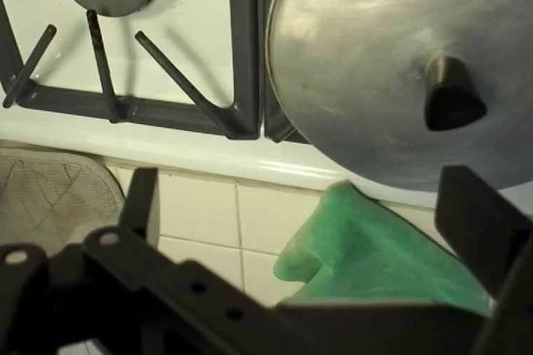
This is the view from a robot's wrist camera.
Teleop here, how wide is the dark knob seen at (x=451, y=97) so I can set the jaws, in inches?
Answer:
Approximately 0.8 inches
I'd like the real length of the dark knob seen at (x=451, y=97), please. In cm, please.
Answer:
Approximately 2.9 centimeters
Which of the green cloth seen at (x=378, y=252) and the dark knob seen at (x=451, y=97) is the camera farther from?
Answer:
The green cloth
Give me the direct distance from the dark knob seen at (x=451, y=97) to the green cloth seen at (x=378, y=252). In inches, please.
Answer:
Approximately 9.5 inches
